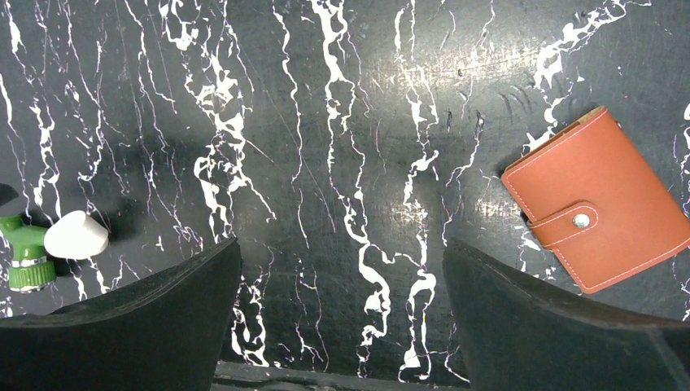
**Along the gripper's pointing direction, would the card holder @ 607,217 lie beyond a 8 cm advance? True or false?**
False

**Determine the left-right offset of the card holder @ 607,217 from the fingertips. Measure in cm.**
17.6 cm to the right, more or less.

